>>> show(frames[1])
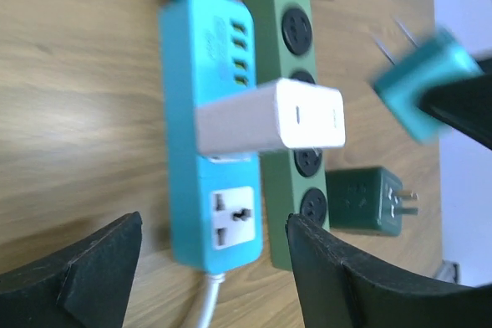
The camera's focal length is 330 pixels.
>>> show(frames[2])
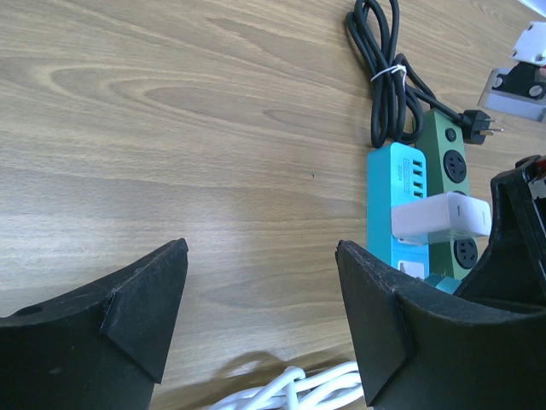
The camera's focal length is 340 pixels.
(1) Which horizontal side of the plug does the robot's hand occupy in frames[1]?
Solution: left
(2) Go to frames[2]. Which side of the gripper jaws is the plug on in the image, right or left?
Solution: right
